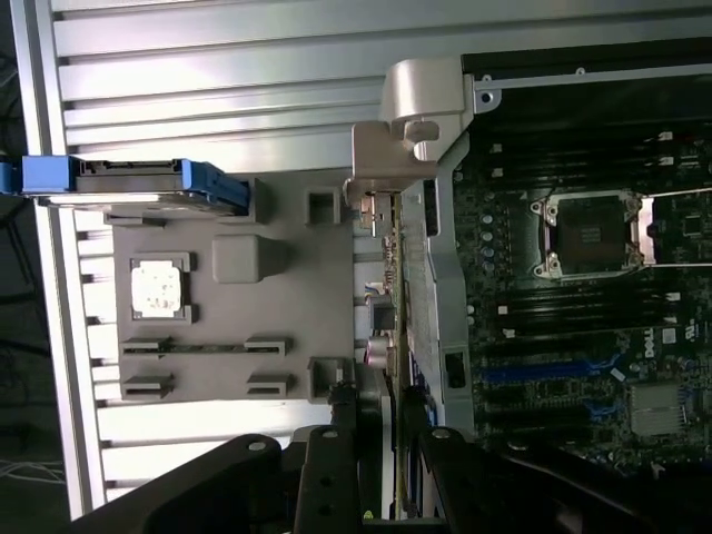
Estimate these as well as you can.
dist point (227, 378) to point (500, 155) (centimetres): 31.4
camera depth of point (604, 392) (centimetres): 38.9
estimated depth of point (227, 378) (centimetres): 40.4
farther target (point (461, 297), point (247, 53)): point (247, 53)
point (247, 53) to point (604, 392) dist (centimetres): 44.1
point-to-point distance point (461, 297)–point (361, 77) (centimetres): 25.0
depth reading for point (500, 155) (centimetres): 37.2
